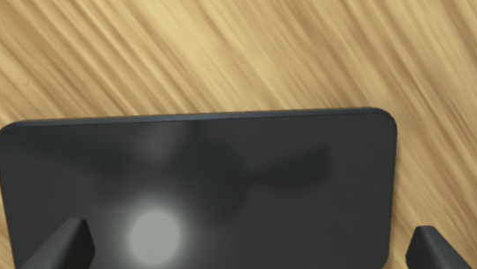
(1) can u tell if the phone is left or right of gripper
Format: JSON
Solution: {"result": "left"}
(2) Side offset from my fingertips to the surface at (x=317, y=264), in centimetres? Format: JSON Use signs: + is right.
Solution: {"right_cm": 2.9}
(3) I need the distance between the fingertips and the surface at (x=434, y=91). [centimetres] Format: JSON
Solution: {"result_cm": 10.3}
